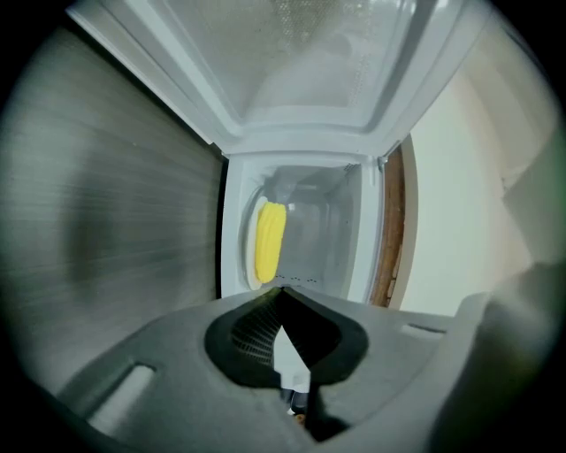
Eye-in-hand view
(1) Of the spot at pixel (191, 257) and the corn located at (268, 241), which one is farther from the camera?
Solution: the corn located at (268, 241)
(2) I'd like the distance from the camera to the spot at pixel (231, 227).
Solution: approximately 7.8 in
(3) The spot at pixel (185, 207) is how far from the camera?
Solution: approximately 5.8 in
(4) Camera-to-spot at pixel (332, 209) range?
Solution: approximately 14.9 in
(5) Report the depth value at the spot at pixel (383, 183).
Solution: approximately 6.2 in
(6) i need the depth for the spot at pixel (309, 111)
Solution: approximately 4.3 in
(7) please estimate depth for the spot at pixel (225, 132)
Solution: approximately 5.4 in
